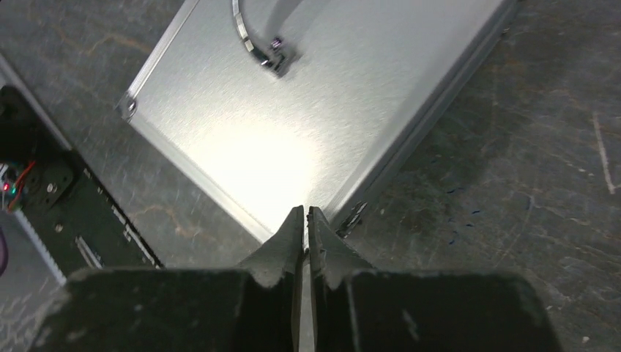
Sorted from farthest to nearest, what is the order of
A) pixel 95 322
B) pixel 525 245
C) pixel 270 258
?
pixel 525 245, pixel 270 258, pixel 95 322

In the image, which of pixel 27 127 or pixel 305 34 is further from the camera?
pixel 27 127

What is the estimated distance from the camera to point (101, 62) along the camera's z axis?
16.63 inches

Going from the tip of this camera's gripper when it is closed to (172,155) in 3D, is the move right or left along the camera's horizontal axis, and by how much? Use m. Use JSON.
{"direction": "left", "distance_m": 0.079}

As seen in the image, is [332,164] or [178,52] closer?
[332,164]

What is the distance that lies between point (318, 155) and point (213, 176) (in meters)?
0.061

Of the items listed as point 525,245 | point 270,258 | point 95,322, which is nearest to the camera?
point 95,322

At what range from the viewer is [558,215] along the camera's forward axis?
0.269m

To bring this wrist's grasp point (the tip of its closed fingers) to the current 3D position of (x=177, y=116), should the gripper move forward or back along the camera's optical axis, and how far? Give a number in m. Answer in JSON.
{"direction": "forward", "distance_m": 0.037}

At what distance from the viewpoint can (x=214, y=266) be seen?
35.3 cm

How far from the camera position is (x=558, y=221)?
0.881 feet

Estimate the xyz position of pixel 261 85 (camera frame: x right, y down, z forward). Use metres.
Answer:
(-0.025, -0.049, 0.171)

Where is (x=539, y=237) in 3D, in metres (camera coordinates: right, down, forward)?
(0.199, 0.052, 0.271)

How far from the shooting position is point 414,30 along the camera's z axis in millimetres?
150

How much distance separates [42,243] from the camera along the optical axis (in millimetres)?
423

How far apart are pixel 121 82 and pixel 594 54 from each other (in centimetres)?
51.0

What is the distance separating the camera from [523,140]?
280 millimetres

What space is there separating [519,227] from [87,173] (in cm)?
49.7

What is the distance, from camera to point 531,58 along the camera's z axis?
283 millimetres

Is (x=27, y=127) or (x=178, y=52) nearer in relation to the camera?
(x=178, y=52)

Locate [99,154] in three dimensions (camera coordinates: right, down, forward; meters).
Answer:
(-0.273, -0.030, 0.411)

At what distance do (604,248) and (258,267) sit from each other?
315mm

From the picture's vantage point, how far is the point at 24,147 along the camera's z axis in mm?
413

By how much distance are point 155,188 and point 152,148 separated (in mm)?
50

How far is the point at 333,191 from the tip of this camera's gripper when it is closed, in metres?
0.019

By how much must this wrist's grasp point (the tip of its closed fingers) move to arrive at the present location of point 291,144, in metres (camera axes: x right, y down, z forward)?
(-0.008, -0.033, 0.015)

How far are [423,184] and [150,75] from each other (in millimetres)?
242
